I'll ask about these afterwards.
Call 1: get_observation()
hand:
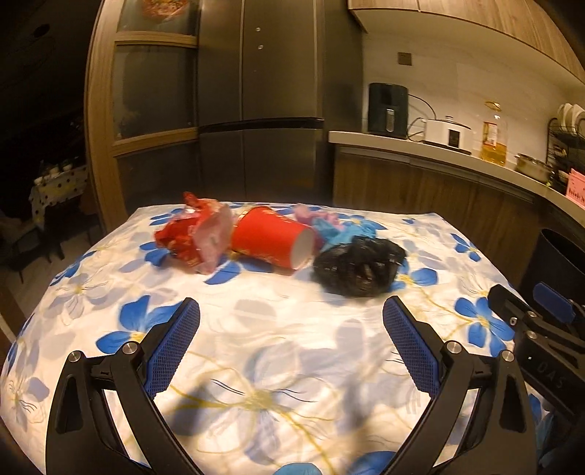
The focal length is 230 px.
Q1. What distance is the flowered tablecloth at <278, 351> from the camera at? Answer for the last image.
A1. Looks like 16.8 cm.

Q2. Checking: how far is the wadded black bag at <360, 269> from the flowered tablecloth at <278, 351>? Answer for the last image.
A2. My estimate is 11.0 cm.

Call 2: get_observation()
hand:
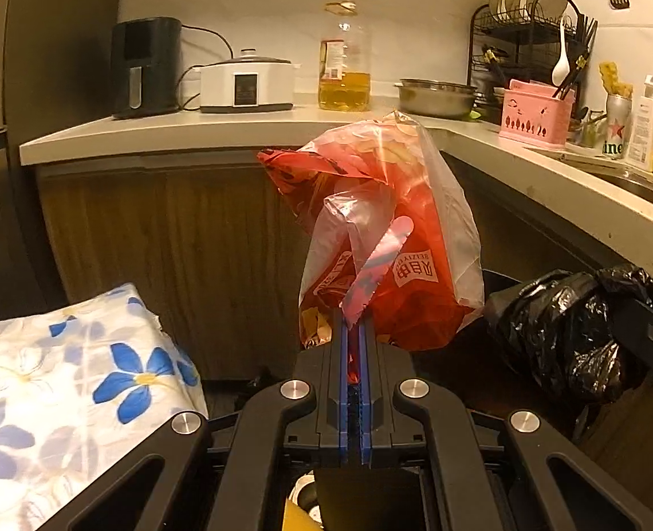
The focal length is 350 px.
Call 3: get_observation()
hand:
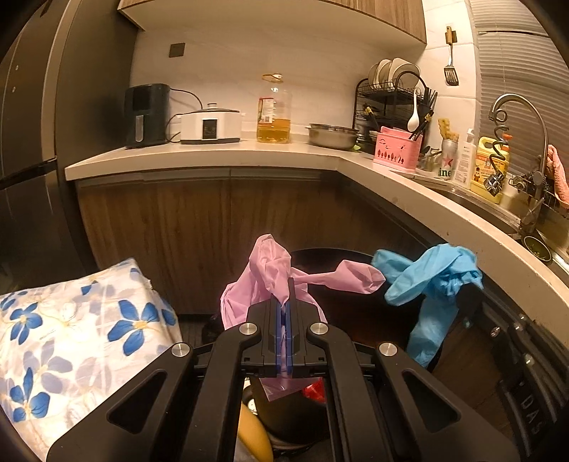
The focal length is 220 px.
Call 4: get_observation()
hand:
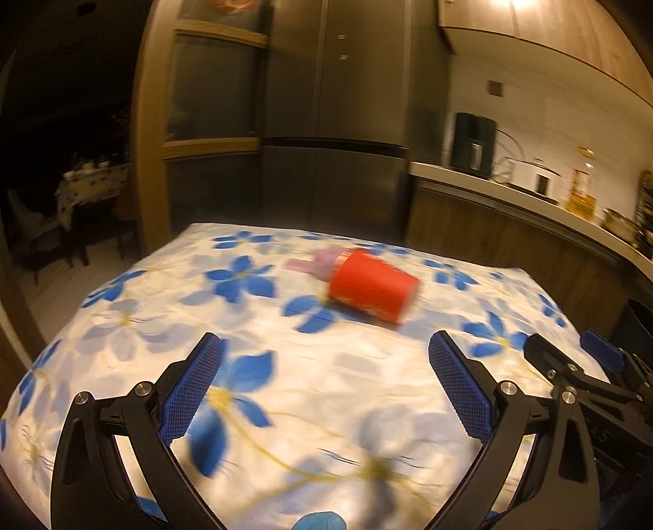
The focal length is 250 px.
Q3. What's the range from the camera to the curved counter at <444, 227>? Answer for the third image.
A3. It's roughly 27.9 cm from the lens.

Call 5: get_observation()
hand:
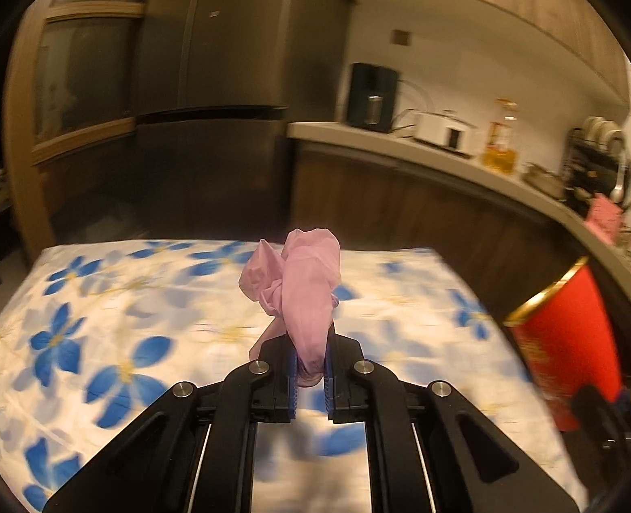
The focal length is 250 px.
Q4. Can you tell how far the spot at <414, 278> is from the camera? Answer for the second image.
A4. It's about 11.7 cm away.

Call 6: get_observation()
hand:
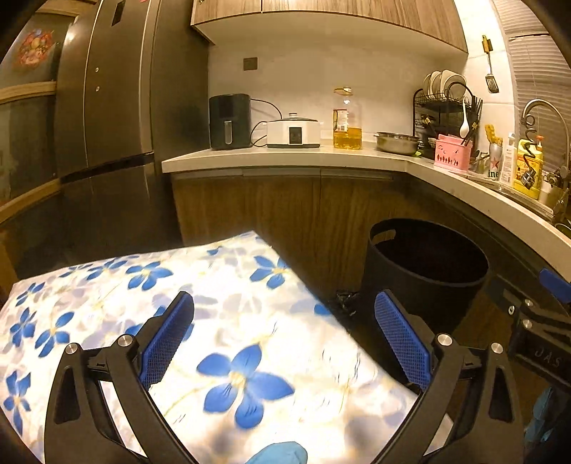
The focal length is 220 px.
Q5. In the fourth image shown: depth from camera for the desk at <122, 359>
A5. 15.4 cm or so.

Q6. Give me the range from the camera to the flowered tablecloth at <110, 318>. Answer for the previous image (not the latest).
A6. It's roughly 19.8 cm from the lens.

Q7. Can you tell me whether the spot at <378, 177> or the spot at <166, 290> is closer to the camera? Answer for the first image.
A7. The spot at <166, 290> is closer to the camera.

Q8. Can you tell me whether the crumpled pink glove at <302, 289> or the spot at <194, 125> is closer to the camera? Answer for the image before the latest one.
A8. The nearer one is the crumpled pink glove at <302, 289>.

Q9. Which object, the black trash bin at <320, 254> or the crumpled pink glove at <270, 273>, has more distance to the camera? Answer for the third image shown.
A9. The black trash bin is further.

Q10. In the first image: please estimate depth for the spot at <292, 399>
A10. It's about 13.0 cm away.

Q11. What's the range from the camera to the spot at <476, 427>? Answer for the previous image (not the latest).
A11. I'd say 4.7 cm.

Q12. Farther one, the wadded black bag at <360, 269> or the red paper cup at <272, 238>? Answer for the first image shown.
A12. My answer is the red paper cup.

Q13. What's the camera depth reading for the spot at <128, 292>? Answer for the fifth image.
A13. Its depth is about 23.7 cm.

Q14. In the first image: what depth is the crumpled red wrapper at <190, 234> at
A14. About 23.7 cm from the camera.

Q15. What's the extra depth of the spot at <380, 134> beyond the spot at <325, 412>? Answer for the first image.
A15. Approximately 88.7 cm.

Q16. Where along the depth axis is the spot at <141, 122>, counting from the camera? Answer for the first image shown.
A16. I'd say 85.4 cm.

